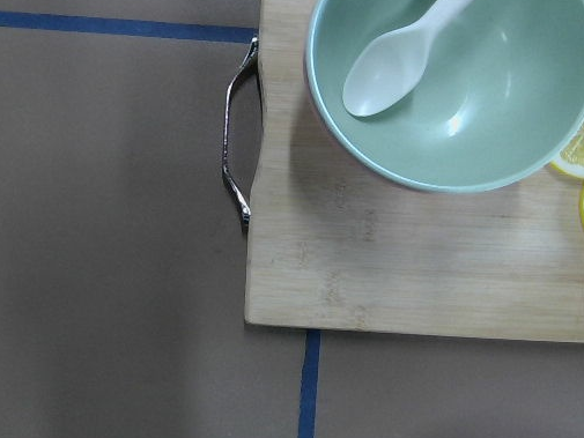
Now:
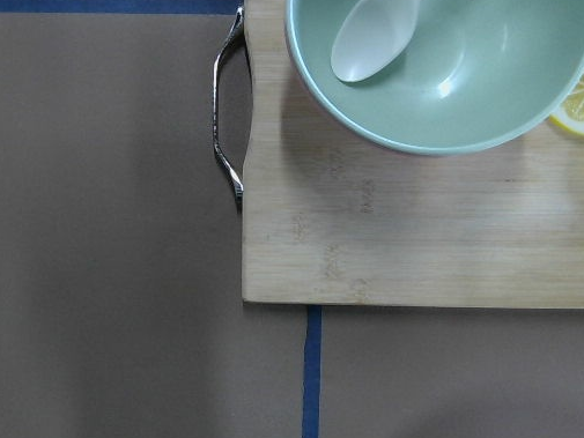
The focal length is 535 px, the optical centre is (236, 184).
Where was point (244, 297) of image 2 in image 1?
[246, 319]
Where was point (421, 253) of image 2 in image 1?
[419, 283]
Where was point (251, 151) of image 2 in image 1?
[259, 177]
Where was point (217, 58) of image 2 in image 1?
[230, 84]
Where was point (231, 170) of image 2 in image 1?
[239, 194]
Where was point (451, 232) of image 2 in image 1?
[448, 264]
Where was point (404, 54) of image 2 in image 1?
[412, 94]
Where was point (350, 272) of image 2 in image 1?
[351, 298]
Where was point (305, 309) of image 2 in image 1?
[305, 333]
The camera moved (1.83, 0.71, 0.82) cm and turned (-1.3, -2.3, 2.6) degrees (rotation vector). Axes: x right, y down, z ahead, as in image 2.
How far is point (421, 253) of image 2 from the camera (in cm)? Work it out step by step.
Same point in image 1: (419, 283)
Lens distortion: small
With the camera's turn undone = (419, 283) rotated by (1.3, 2.3, -2.6) degrees = (447, 263)
Disparity in x = 447 - 421 = 26 px
Pixels from centre = 447 - 236 = 211 px
Depth = (focal length * move right - pixels from centre * move ahead) / disparity = (535 * 1.83 - 211 * 0.82) / 26 = (979.05 - 173.02) / 26 = 806.03 / 26 = 31.0 cm
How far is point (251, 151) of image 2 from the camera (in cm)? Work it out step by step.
Same point in image 1: (259, 177)
Lens distortion: small
With the camera's turn undone = (259, 177) rotated by (1.3, 2.3, -2.6) degrees = (280, 163)
Disparity in x = 280 - 251 = 29 px
Pixels from centre = 280 - 236 = 44 px
Depth = (focal length * move right - pixels from centre * move ahead) / disparity = (535 * 1.83 - 44 * 0.82) / 29 = (979.05 - 36.08) / 29 = 942.97 / 29 = 32.5 cm
